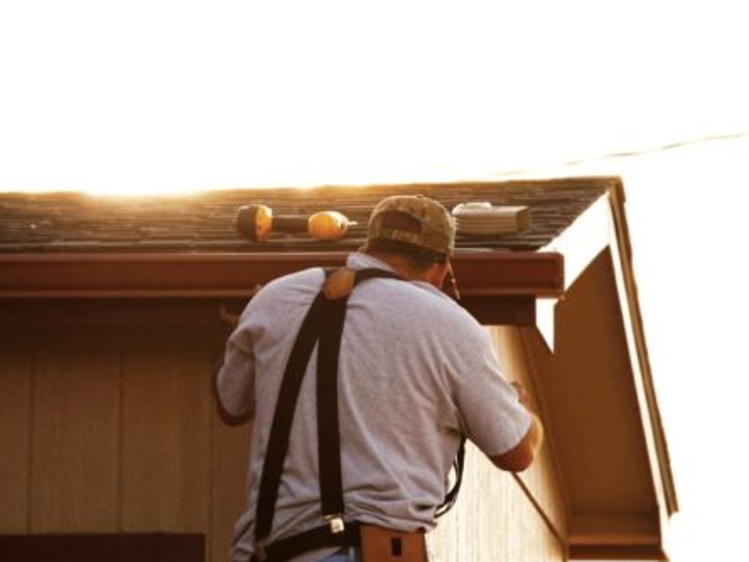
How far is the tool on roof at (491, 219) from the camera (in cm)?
1388.7
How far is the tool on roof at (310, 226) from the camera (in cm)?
1205.8
